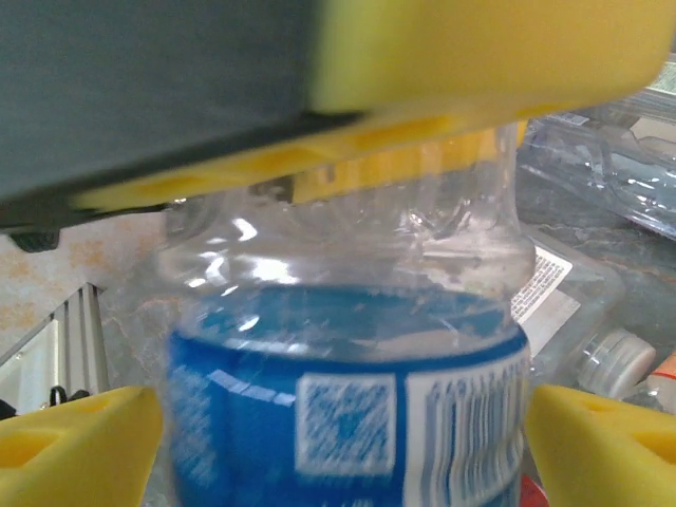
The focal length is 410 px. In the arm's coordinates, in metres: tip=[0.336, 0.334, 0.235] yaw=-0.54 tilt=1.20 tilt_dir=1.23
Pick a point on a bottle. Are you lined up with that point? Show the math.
Bottle: at (656, 393)
Spot straight below the gripper: below the picture
Gap right in the picture ≈ 0.089 m
Gap up in the picture ≈ 0.042 m
Picture right, in the arm's axes = (cos(yaw), sin(yaw)) = (cos(-0.54), sin(-0.54)) = (0.858, -0.514)
Picture up, in the arm's axes = (-sin(yaw), cos(yaw)) = (0.514, 0.858)
Move = gap right × picture right + gap up × picture up = 0.089 × (0.858, -0.514) + 0.042 × (0.514, 0.858) = (0.098, -0.010) m
Target = tip + move = (0.336, 0.334) + (0.098, -0.010) = (0.434, 0.324) m
Length of the move = √(0.098² + (-0.010)²) = 0.099 m
Lined up (within 0.02 m)? 0.099 ≥ 0.02, so no
